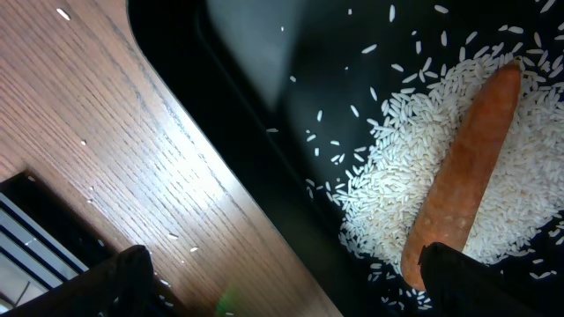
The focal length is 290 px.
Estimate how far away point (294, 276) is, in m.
0.211
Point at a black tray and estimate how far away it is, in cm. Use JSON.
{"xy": [235, 92], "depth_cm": 15.1}
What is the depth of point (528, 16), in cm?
12.3
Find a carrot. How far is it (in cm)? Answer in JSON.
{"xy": [449, 210], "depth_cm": 14.3}
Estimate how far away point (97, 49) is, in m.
0.154
